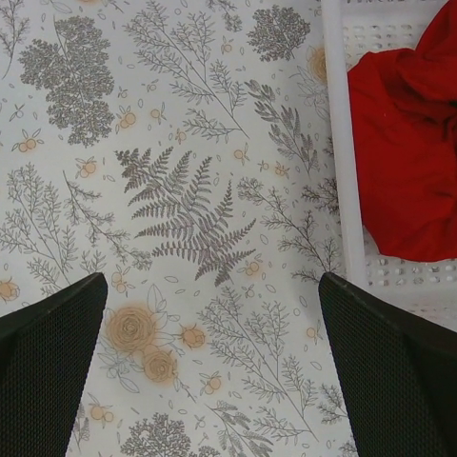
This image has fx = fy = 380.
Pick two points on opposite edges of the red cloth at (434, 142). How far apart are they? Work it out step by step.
True size ≈ 21.8 cm
Opposite edges: (434, 19), (434, 260)
Size in pixels = 260 − 19 = 241 px
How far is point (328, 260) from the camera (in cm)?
34.4
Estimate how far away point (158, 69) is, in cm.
35.9
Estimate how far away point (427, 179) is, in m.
0.307
